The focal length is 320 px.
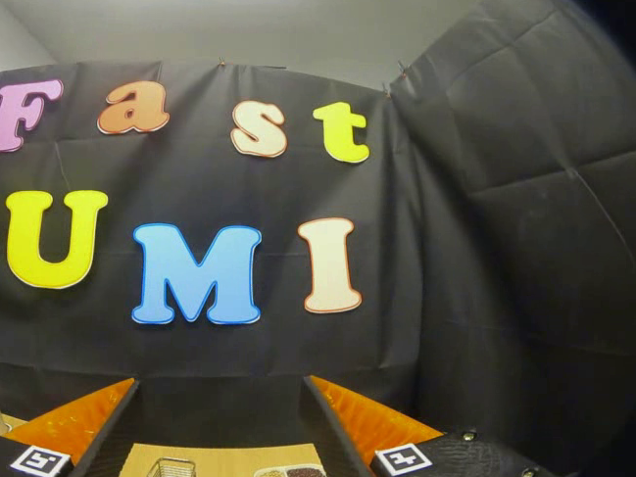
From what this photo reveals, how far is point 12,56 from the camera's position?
837 millimetres

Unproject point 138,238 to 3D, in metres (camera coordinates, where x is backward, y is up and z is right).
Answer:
(-0.686, 0.004, -0.427)

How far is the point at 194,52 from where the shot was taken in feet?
4.994

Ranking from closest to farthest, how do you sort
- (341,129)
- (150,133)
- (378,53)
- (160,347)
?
(160,347)
(150,133)
(341,129)
(378,53)

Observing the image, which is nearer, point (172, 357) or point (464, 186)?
point (172, 357)

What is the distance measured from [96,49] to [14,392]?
83.47 inches

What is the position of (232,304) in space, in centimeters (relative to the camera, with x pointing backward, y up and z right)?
(-73.8, -18.2, -20.1)

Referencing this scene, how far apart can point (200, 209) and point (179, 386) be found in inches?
20.25

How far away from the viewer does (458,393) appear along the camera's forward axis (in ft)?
2.274

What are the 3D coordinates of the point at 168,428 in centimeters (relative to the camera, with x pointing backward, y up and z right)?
(-59.7, -54.5, -33.4)

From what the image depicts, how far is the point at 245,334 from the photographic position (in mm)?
733

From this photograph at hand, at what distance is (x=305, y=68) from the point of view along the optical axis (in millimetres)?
1550

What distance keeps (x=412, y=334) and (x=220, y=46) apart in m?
1.895

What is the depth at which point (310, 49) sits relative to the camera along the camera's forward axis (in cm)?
157.5

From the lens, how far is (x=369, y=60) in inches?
64.27

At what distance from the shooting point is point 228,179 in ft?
2.670

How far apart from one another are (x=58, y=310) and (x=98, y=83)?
81.1cm

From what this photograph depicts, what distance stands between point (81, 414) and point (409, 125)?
1.177m

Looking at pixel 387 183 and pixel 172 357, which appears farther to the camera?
pixel 387 183

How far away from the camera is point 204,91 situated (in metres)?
0.861

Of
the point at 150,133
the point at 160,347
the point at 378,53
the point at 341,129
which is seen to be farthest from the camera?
the point at 378,53

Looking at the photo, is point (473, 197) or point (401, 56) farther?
point (401, 56)

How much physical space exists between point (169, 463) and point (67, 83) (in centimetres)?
125.8
